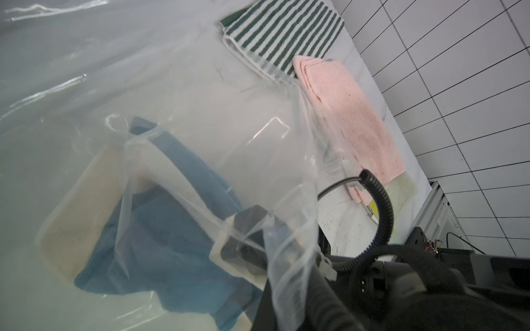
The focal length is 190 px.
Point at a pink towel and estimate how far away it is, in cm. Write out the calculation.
Location: (326, 78)
Edges: (309, 57), (394, 177)
Size in the image = sqrt((394 - 309)^2 + (177 - 57)^2) = 147 px
Real size: about 33.4 cm
Distance from the camera = focal length * real size / size in the image = 190 * 33.4 / 147 = 43.2 cm
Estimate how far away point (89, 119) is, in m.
0.228
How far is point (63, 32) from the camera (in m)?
0.236
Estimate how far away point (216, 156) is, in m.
0.289
